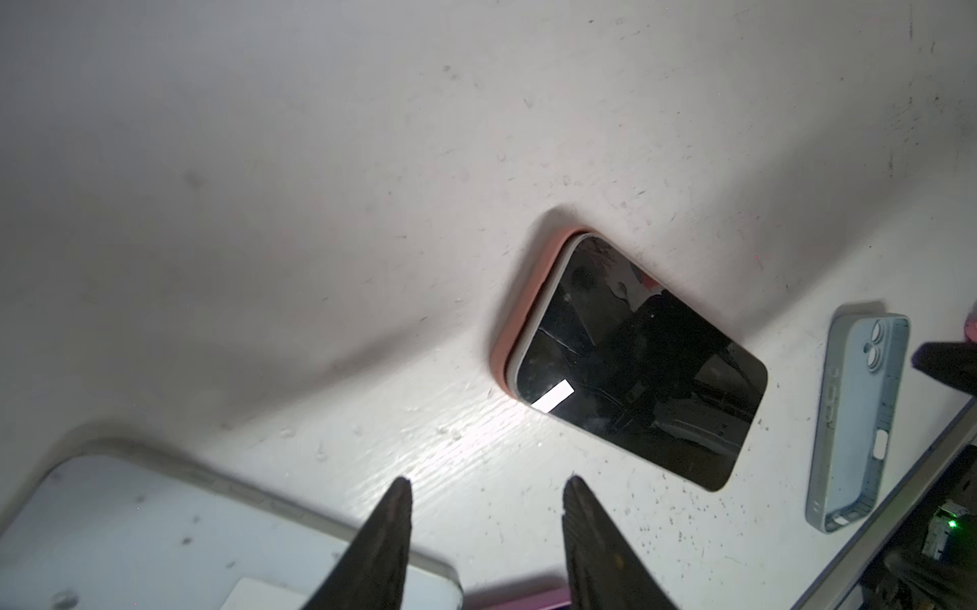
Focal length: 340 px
Suppose someone pokes the blue-grey case at (866, 339) so it slides left in the picture; does it go away from the centre or toward the centre of the frame? Answer in JSON.
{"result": "toward the centre"}
Should the camera pan left to bring the blue-grey case at (866, 339) to the centre of the shot? Answer in JSON.
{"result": "no"}
